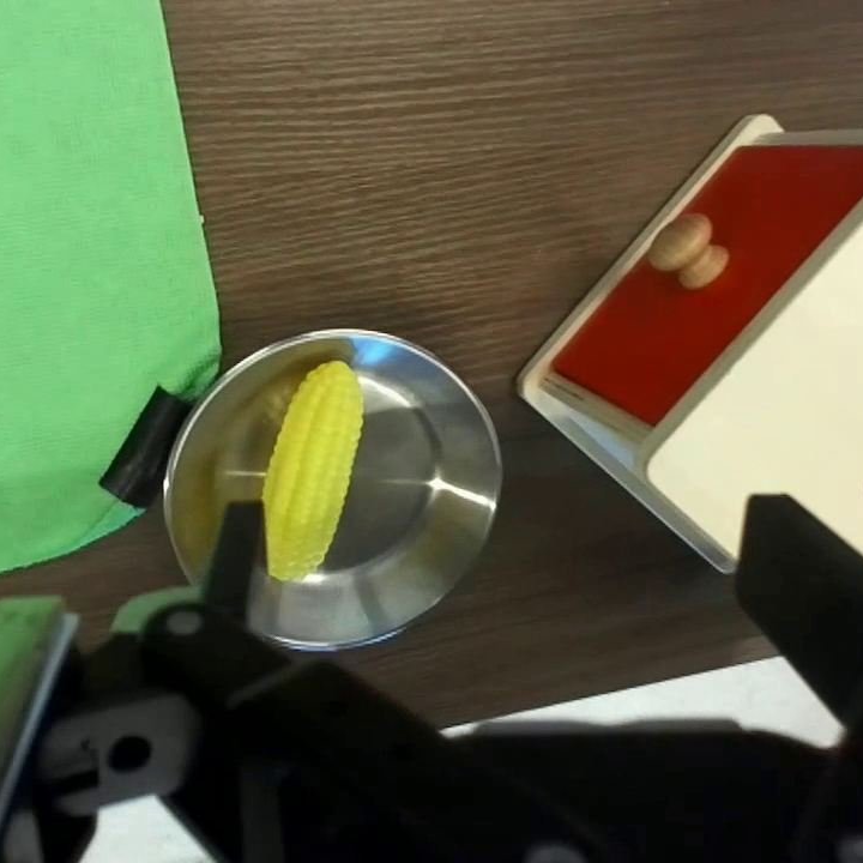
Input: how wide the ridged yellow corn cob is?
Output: 0.032 m
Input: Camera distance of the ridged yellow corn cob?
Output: 0.328 m
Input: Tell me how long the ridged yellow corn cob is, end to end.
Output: 0.086 m
